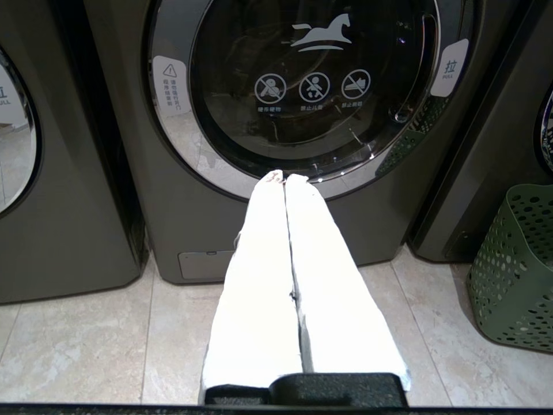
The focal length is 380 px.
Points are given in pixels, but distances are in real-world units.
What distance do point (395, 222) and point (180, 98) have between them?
2.015 ft

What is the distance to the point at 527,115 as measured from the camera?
758 mm

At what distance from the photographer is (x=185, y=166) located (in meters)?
0.698

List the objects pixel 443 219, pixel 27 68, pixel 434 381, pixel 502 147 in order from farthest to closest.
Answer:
pixel 443 219 → pixel 434 381 → pixel 502 147 → pixel 27 68

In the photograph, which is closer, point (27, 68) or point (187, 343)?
point (27, 68)

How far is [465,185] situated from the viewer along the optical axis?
0.896 meters

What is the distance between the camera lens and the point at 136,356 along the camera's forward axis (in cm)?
85.5

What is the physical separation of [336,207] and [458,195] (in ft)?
0.991

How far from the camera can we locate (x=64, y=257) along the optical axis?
2.720 feet

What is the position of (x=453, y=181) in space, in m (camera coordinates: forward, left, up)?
(0.904, -0.407, 0.059)

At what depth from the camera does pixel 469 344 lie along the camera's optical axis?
3.065ft

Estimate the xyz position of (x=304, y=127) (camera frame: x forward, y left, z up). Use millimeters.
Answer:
(703, -50, 148)

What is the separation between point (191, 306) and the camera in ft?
3.136

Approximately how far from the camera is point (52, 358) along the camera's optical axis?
835 millimetres

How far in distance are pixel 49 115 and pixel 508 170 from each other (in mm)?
919

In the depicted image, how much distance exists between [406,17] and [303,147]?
269 mm

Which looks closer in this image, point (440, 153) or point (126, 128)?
point (126, 128)
